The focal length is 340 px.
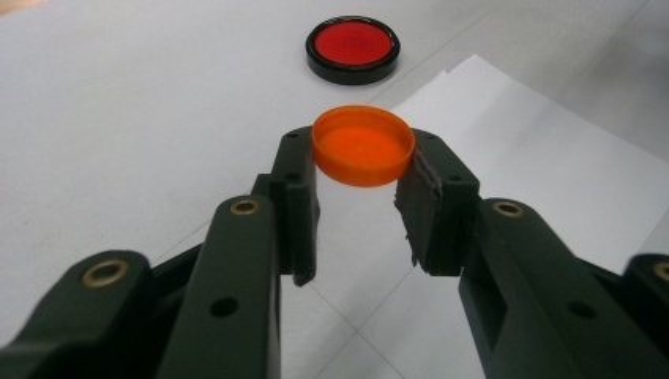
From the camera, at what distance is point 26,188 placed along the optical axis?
0.190m

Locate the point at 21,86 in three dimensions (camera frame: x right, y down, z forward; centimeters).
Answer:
(-22.0, -7.3, 23.9)

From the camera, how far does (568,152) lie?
20.8 centimetres

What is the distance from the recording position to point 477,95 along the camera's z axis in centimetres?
23.6

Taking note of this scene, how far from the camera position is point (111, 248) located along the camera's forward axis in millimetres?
169

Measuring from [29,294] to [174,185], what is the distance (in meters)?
0.080

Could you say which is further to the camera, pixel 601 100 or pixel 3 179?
pixel 601 100

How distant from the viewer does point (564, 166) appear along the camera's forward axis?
0.201 m

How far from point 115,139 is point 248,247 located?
0.195 m

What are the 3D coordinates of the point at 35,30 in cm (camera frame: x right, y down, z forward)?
(-24.4, -13.0, 27.8)

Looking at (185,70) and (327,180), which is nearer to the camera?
(327,180)

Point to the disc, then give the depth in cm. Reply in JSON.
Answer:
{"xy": [352, 49], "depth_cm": 24.6}

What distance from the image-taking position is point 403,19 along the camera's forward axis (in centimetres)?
29.0

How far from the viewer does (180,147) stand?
208mm

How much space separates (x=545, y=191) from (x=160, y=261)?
0.682ft

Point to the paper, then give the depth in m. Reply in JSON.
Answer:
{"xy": [537, 182], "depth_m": 0.195}

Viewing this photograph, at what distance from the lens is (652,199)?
189 mm

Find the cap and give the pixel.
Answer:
(363, 146)

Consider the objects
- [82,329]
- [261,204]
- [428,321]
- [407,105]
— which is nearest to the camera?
[82,329]

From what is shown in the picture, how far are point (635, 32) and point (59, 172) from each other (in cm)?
43.1
